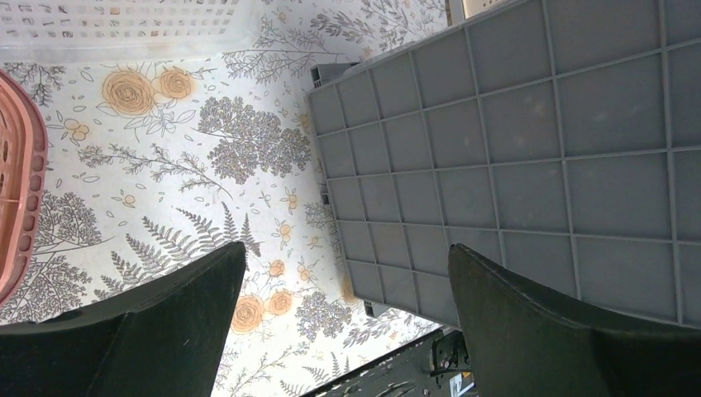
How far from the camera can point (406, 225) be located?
0.344m

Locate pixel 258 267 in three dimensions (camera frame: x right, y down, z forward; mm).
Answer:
(-101, 70, 383)

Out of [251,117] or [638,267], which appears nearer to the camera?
[638,267]

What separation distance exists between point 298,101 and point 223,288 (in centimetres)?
33.1

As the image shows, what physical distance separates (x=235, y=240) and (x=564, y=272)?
29.5cm

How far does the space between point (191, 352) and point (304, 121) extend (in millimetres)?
354

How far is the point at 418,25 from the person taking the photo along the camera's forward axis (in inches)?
22.18

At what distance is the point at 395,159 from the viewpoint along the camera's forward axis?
0.335m

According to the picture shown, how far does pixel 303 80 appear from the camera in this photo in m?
0.424

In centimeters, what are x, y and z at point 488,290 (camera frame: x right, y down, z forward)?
(4.1, 2.6, 10.6)

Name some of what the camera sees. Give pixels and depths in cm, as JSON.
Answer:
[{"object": "cloth", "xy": [182, 198], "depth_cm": 33.5}]

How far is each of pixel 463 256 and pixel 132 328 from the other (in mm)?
103

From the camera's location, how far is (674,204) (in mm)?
190

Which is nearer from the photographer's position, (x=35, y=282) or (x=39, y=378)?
(x=39, y=378)

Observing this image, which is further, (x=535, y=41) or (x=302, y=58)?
(x=302, y=58)

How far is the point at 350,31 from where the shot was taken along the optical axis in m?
0.472

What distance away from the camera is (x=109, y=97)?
0.981 ft

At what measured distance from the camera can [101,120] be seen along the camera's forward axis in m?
0.295
